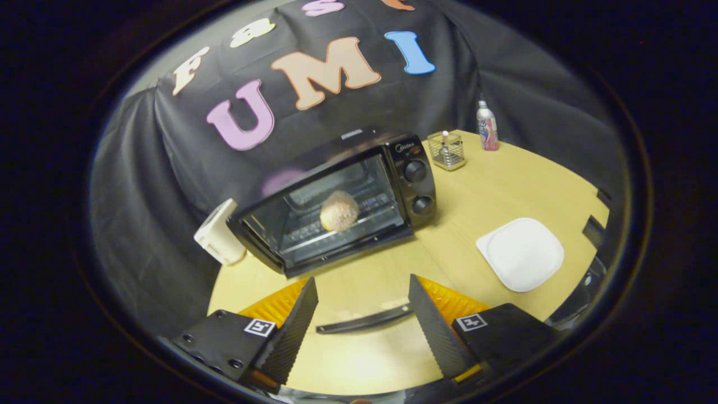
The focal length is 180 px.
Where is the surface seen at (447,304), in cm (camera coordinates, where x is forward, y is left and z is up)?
(8.9, -5.2, -6.7)

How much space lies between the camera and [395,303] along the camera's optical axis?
9.36 inches

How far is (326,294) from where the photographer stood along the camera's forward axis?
0.288 m

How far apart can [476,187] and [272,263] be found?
478 millimetres

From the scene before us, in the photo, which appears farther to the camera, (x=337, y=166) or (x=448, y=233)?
(x=448, y=233)

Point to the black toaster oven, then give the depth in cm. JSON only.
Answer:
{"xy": [406, 169], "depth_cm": 25.2}

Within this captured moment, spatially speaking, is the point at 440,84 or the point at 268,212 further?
the point at 440,84

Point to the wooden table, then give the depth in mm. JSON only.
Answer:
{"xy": [476, 191], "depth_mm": 372}

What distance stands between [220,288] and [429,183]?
0.621 m

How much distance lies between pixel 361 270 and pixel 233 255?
0.410m

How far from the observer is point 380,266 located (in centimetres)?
30.5

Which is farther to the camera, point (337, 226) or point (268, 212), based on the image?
point (268, 212)

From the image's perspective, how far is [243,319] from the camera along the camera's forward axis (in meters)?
0.061

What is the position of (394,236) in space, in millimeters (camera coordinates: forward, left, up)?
(312, -53, -54)

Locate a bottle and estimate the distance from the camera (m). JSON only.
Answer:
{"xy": [487, 126], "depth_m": 0.431}

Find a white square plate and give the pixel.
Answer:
(520, 253)

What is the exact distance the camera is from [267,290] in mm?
328

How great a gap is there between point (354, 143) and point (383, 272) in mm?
252

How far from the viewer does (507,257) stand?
0.211m

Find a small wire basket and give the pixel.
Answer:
[447, 150]

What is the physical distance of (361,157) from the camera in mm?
238

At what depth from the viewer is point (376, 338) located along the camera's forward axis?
7.75 inches
